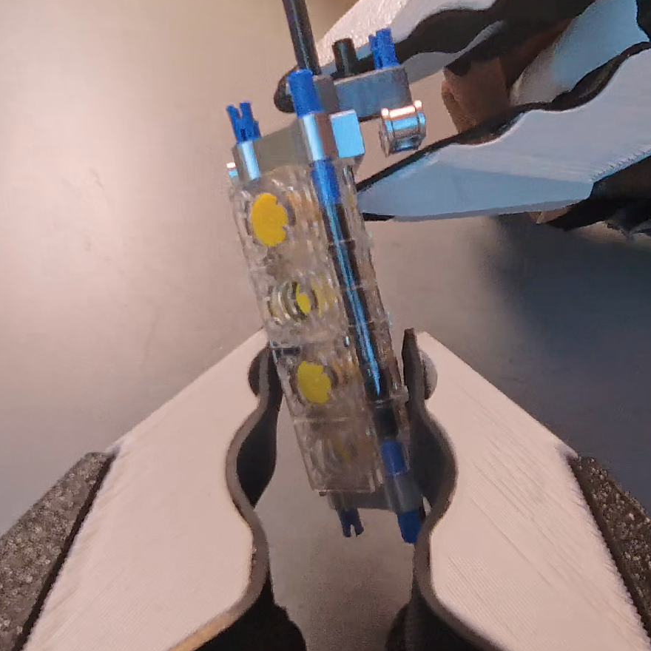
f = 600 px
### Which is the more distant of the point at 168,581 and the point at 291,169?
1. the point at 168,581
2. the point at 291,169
2.

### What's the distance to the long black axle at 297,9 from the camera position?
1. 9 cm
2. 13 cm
2.

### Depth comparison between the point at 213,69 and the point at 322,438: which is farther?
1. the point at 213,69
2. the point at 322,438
1.

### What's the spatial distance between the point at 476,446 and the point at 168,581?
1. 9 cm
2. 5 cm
2.

